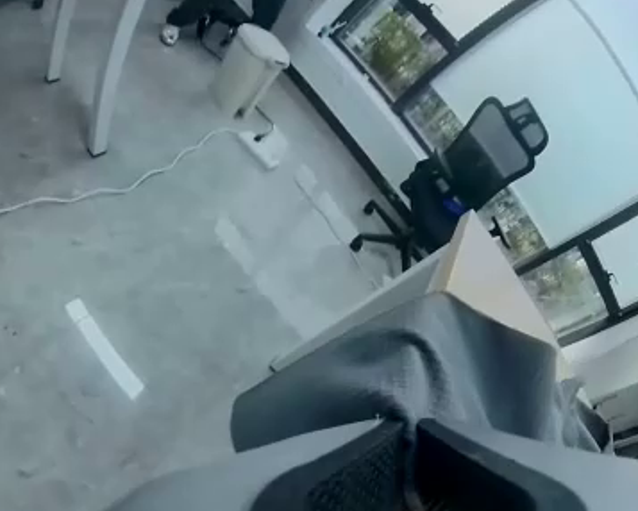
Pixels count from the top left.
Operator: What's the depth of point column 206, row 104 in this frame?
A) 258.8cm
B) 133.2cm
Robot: B
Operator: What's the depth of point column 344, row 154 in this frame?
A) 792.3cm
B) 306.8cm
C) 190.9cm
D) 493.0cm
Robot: C
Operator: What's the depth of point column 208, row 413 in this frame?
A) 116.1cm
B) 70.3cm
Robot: B
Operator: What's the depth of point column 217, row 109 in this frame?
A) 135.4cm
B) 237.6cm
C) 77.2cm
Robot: A
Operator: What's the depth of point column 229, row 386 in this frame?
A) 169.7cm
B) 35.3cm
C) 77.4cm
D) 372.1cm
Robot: C
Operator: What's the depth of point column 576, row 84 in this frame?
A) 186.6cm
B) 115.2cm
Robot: B
